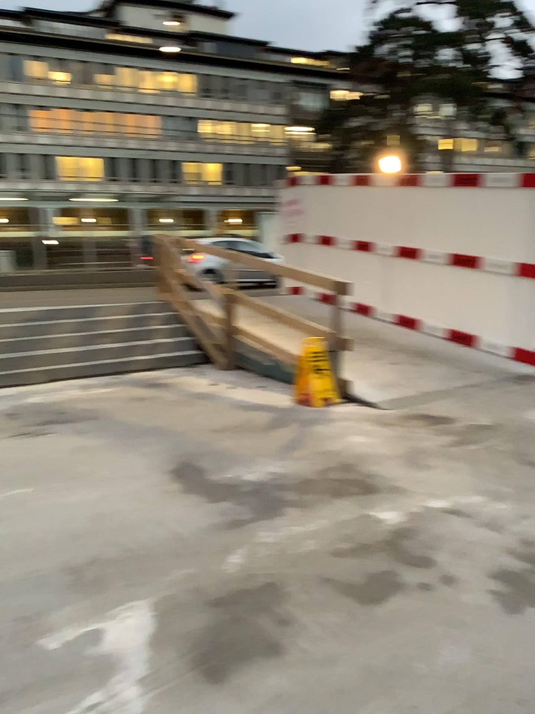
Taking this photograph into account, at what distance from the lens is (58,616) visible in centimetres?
239

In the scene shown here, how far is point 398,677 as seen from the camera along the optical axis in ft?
6.60

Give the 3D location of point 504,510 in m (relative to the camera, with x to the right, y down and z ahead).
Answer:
(1.31, 0.89, 3.26)

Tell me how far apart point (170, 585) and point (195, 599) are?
163 mm

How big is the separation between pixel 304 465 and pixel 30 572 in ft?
5.94

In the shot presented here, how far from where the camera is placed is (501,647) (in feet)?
7.09

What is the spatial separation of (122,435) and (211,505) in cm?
144

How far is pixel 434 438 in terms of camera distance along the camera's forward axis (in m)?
4.41

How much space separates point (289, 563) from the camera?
2.74m

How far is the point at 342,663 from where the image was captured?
2.08 metres

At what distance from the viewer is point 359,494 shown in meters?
3.47

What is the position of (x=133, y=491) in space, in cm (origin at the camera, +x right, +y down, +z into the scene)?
(-80, 85, 356)

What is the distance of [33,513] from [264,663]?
1763 mm

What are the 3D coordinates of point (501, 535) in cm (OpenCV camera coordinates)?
(119, 94, 299)

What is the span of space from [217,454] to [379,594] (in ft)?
6.12

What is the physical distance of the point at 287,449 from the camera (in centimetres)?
422

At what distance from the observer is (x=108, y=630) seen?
2.30 metres
